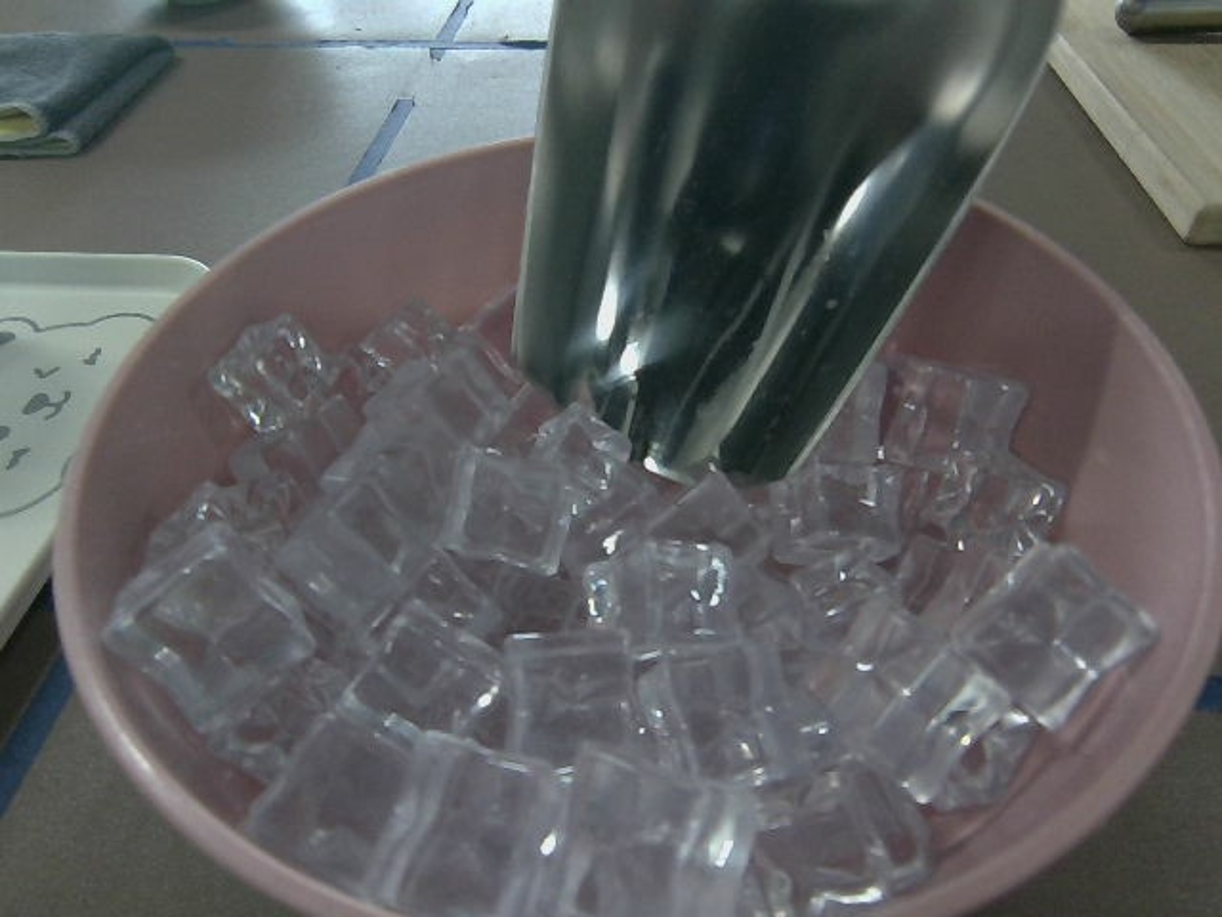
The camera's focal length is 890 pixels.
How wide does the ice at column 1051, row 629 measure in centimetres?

around 2.4cm

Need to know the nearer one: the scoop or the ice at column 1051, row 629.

the ice

